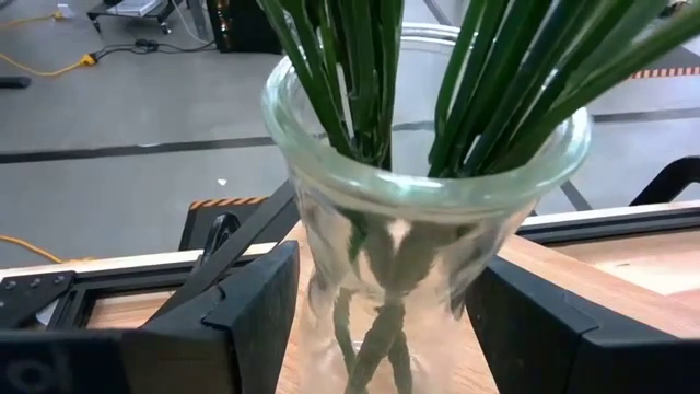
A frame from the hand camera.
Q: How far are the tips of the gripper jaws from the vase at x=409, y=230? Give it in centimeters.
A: Estimated at 4.6cm.
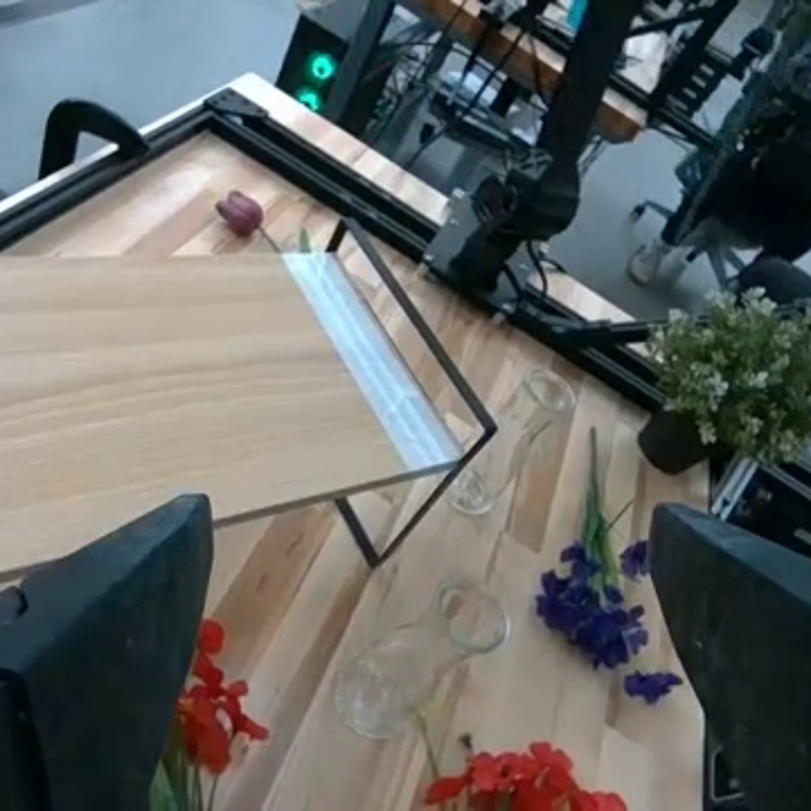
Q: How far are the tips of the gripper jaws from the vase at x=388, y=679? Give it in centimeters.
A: Estimated at 41.5cm.
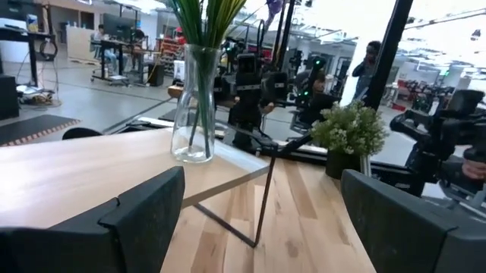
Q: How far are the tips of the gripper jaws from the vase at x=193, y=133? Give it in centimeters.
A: Estimated at 21.5cm.
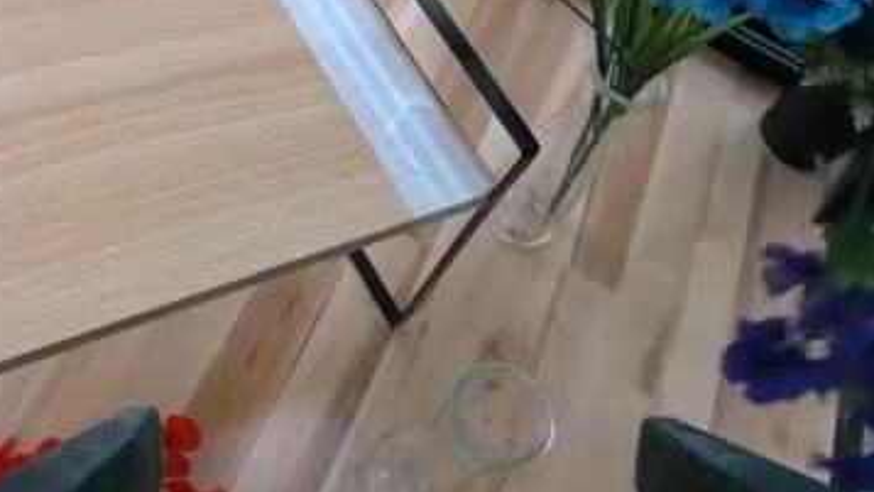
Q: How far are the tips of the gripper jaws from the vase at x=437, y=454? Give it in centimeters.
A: Estimated at 36.1cm.
